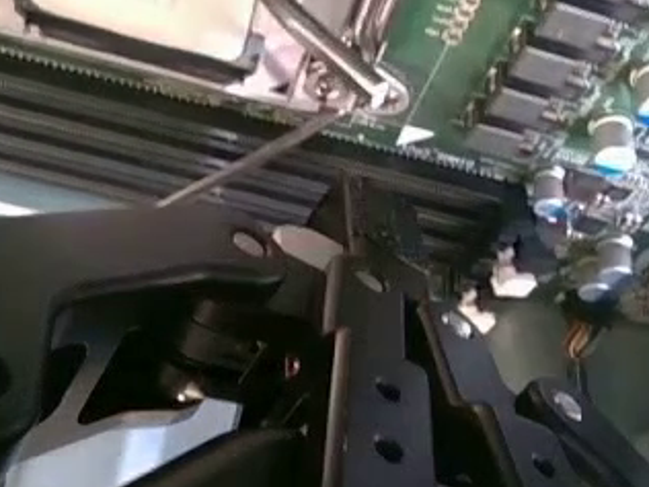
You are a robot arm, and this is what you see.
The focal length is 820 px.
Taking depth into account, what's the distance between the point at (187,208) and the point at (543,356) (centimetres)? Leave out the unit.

13.0

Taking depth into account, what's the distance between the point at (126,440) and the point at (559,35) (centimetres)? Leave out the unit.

12.2

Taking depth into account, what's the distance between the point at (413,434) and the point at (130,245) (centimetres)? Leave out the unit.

4.0

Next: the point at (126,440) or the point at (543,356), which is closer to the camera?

point at (126,440)

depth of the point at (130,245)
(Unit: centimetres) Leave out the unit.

9.8

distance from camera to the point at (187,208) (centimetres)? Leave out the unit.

11.2

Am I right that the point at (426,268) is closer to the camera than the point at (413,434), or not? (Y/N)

N

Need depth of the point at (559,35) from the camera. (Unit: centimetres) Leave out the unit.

13.2

